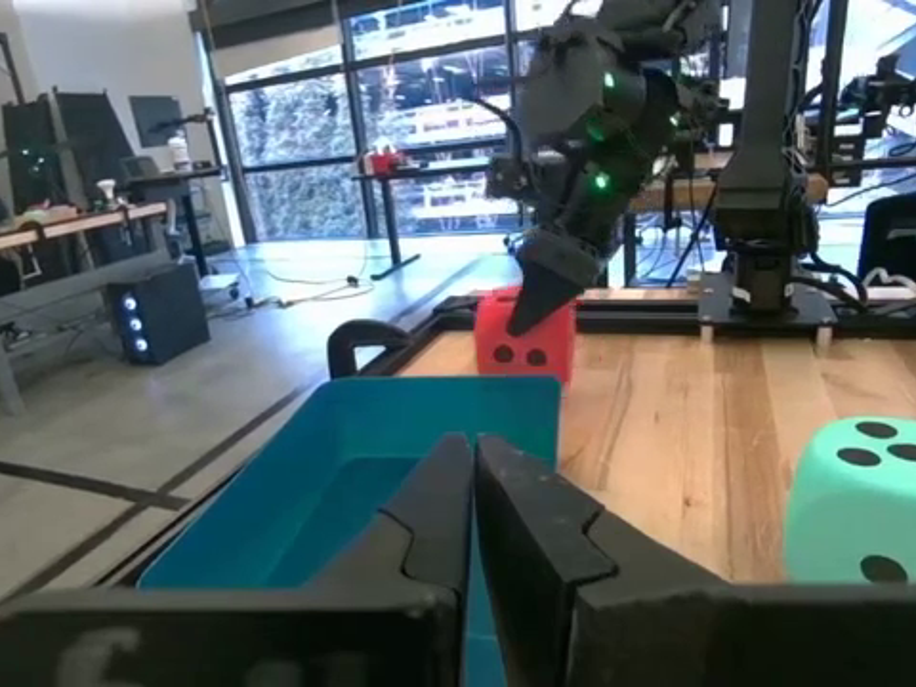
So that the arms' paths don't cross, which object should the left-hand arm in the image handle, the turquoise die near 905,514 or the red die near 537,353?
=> the red die
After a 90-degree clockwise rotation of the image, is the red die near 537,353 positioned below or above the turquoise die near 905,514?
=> above
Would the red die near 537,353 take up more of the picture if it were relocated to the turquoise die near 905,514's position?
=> yes
